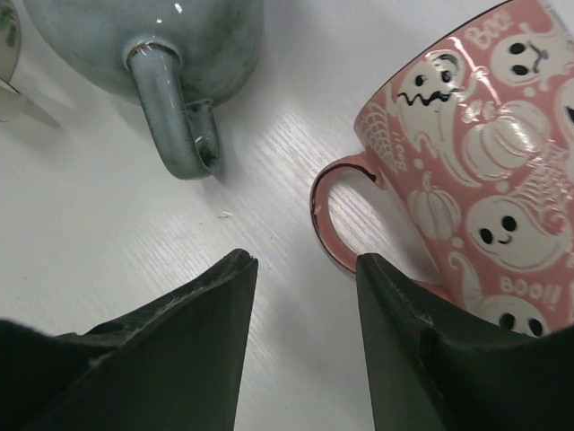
Q1. To grab the pink ghost-print mug @ <517, 180> from the side while staying clear of the grey-blue mug @ <176, 46>, approach from its right or left side, camera's view?
A1. right

Q2. If the arms must not cross, with one working from the image's left and the other from its right, which object goes to the right arm, the pink ghost-print mug @ <517, 180> or the grey-blue mug @ <176, 46>?
A2. the pink ghost-print mug

